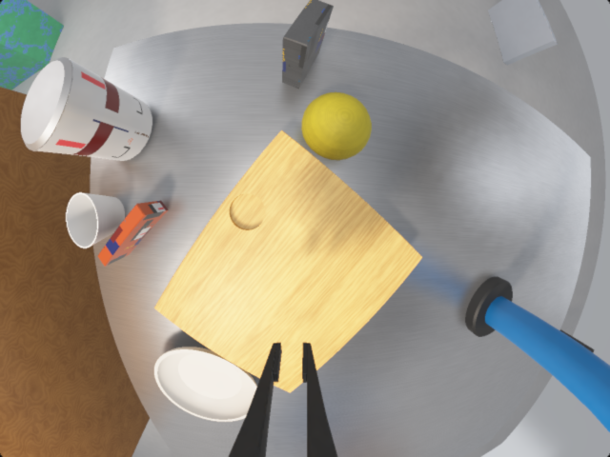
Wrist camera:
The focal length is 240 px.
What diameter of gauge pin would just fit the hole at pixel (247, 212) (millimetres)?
29

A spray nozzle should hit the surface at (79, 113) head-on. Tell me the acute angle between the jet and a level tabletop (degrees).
0

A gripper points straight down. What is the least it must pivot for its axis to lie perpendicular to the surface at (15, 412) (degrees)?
90

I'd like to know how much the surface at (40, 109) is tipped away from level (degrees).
0

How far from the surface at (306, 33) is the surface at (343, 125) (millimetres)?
71

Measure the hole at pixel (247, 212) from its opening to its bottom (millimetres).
6

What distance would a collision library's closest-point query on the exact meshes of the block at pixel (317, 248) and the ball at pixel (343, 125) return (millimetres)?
4

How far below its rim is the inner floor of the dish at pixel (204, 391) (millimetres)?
23

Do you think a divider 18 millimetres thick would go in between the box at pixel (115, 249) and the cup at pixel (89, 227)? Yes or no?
no

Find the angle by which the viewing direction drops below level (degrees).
79

